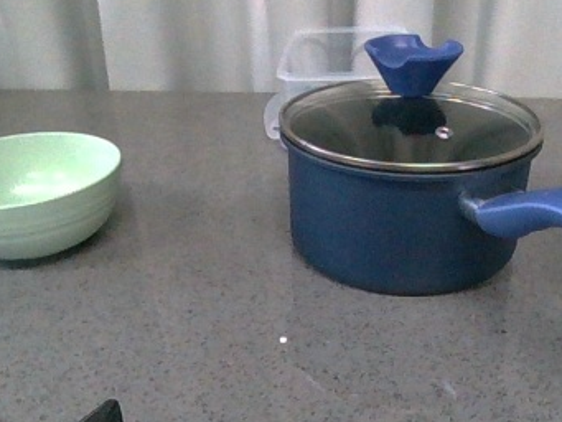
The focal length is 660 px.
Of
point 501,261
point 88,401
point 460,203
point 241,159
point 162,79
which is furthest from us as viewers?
point 162,79

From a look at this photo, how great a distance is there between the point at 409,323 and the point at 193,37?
1.849 ft

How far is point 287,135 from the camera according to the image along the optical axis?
41.8 centimetres

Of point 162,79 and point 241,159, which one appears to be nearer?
point 241,159

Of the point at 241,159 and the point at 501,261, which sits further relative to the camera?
the point at 241,159

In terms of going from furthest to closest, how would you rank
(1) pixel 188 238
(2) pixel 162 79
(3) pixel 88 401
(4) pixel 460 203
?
1. (2) pixel 162 79
2. (1) pixel 188 238
3. (4) pixel 460 203
4. (3) pixel 88 401

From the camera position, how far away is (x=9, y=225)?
1.381ft

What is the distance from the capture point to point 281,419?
0.32 meters

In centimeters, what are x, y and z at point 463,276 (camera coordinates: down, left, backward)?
(4.1, -11.5, -40.3)

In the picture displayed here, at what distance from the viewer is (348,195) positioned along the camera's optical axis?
0.39 m

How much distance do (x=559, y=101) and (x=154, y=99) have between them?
484 millimetres

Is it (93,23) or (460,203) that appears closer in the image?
(460,203)

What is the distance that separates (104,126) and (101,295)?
0.35 m

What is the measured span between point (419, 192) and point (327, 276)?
96 millimetres

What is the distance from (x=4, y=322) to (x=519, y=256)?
338 millimetres

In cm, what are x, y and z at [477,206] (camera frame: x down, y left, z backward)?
(-0.2, -10.9, -36.0)

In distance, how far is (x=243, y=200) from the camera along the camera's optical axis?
54.8 cm

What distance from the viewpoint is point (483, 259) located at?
40.0cm

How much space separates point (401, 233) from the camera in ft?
1.27

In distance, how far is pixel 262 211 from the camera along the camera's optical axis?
52.8 cm

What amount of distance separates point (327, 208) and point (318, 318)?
68 mm

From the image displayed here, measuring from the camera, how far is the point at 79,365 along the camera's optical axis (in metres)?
0.36

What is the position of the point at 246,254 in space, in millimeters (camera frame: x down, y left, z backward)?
(31, 24, -465)
